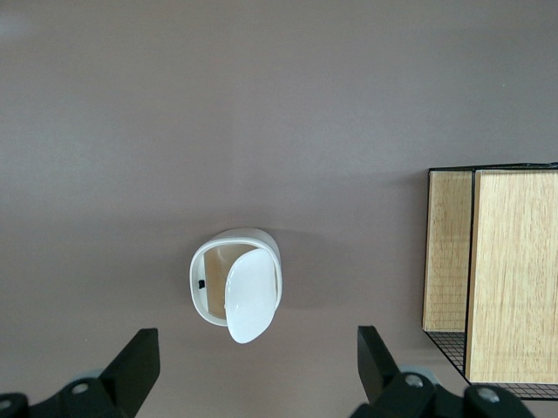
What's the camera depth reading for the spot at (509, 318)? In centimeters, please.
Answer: approximately 44.4 centimetres
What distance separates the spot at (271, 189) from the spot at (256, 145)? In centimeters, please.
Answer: approximately 8.2 centimetres
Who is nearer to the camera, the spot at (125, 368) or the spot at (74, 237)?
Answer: the spot at (125, 368)
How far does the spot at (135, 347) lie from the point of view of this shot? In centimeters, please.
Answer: approximately 12.0 centimetres
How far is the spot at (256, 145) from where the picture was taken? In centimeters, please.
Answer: approximately 60.2 centimetres
